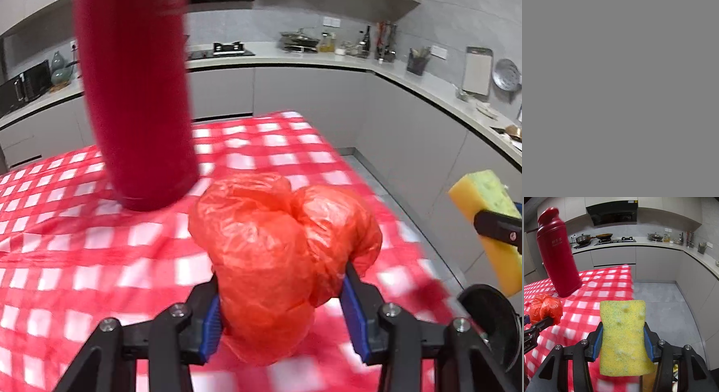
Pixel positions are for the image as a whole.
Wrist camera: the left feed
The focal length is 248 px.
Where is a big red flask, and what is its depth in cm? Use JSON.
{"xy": [137, 85], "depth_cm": 19.2}
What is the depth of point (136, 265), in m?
0.21
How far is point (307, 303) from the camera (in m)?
0.10
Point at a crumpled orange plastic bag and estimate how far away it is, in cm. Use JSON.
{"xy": [283, 247], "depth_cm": 9.1}
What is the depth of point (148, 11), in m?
0.15
